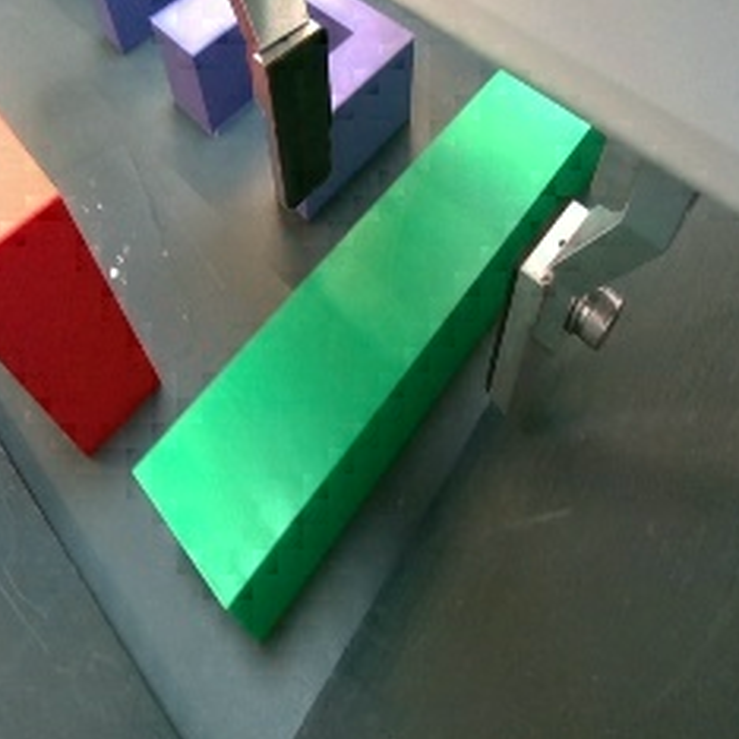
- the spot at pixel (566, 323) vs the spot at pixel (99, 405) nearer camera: the spot at pixel (566, 323)
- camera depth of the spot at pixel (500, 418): 0.151m
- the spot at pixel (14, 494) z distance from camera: 0.146m
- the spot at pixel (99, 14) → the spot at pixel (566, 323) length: 0.261m
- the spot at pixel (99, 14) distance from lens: 0.248m
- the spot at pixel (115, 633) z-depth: 0.134m
